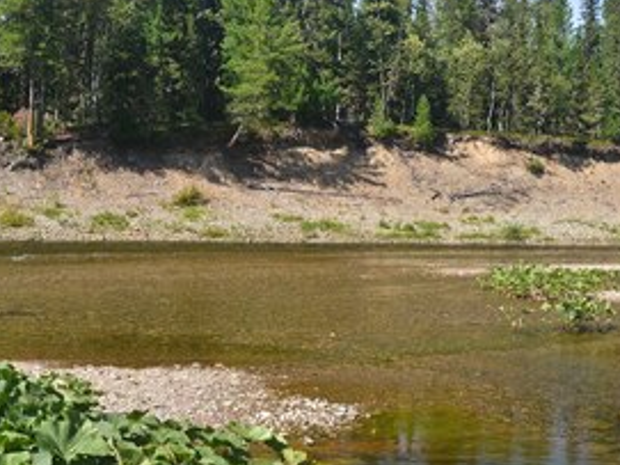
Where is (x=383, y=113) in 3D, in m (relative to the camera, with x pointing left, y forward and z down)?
(-5.92, 78.61, -9.72)

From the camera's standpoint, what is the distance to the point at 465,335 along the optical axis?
22.2 m

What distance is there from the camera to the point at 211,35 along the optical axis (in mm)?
79017

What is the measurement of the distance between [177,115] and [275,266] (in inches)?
1350

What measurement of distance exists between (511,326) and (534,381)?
6.78 m

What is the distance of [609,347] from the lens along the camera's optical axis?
21.3 meters

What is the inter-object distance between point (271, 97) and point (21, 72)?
18.5 metres

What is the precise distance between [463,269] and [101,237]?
21.3 m

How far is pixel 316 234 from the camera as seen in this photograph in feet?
196

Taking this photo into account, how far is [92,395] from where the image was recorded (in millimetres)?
10749

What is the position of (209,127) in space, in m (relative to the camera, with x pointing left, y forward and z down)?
(7.60, 71.23, -7.89)

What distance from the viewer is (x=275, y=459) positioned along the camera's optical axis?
37.3 ft

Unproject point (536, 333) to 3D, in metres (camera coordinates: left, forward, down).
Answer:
(-5.35, 22.88, 2.40)

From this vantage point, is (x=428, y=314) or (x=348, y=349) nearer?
(x=348, y=349)

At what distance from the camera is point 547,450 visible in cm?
1256

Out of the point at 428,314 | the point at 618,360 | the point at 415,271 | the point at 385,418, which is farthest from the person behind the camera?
the point at 415,271

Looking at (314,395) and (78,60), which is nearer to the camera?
(314,395)

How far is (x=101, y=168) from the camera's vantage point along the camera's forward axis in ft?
210

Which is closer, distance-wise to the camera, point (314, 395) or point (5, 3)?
point (314, 395)

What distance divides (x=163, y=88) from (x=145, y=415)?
211 feet

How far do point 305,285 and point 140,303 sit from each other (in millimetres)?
8004

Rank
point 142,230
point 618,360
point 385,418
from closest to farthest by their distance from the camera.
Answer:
point 385,418
point 618,360
point 142,230

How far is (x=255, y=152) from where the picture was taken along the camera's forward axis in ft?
236
